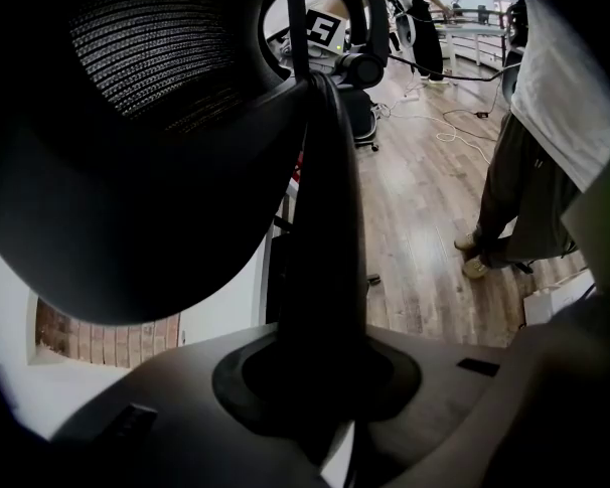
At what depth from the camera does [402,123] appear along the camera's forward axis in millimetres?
1218

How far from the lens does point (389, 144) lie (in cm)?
123.1

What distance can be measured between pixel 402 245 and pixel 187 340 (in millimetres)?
1341

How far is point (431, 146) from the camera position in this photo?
3.145ft

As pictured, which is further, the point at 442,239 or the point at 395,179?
the point at 395,179

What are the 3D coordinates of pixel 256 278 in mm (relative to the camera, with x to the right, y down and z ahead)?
(-131, 92, 394)

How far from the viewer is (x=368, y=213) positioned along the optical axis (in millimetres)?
1130

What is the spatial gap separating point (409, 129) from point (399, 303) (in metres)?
1.683

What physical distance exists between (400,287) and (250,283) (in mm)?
872

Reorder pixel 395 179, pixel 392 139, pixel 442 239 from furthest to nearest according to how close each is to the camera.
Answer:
1. pixel 392 139
2. pixel 395 179
3. pixel 442 239

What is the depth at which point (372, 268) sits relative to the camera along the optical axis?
3.186ft

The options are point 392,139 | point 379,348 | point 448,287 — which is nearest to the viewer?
point 379,348

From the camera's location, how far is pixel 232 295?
0.435m

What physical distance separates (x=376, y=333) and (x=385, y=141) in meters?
1.816

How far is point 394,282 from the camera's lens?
2.822ft

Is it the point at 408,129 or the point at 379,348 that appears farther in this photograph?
the point at 408,129

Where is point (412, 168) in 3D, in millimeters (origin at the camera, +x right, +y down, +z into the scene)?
(891, -637, 1020)

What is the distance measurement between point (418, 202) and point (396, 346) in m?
1.211

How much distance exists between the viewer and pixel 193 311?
588 millimetres

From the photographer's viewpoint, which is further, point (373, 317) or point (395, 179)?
point (395, 179)

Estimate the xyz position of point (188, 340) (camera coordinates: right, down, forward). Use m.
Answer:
(-0.552, 0.454, 0.549)

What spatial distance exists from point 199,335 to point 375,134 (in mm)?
2203

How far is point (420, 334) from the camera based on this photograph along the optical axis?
2.179 ft
